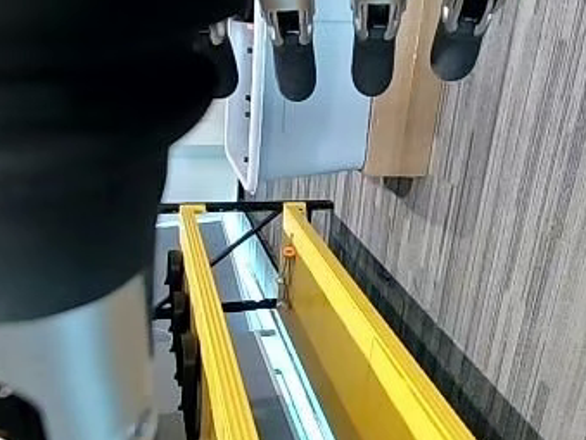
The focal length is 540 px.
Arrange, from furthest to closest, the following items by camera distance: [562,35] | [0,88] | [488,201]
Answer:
[488,201], [562,35], [0,88]

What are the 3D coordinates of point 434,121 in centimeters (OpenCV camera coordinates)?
(29.7, -20.6, 110.1)

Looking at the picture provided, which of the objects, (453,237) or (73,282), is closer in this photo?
(73,282)

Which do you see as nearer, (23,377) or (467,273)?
(23,377)

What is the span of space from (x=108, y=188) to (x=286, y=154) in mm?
1013

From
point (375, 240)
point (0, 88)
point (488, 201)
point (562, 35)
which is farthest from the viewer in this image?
point (375, 240)

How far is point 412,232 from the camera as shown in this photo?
124.5 centimetres

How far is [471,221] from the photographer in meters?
1.010

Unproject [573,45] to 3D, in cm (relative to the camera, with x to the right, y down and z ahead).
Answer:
(39.9, -24.8, 72.2)

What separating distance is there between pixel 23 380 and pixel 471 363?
42.74 inches

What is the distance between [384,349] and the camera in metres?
1.043

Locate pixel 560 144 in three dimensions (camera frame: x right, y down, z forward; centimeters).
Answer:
(39.8, -11.2, 76.6)

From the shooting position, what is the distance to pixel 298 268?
5.373ft

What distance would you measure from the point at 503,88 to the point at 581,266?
12.62 inches

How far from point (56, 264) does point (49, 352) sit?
1.2cm

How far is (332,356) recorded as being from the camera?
1391mm

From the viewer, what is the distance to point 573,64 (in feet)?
2.382

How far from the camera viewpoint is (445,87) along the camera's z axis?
3.445 ft

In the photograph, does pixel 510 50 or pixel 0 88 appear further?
pixel 510 50

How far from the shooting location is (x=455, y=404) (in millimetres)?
1121

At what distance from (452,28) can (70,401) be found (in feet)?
0.412

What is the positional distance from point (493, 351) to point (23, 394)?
3.319ft

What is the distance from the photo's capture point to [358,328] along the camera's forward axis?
1186 mm
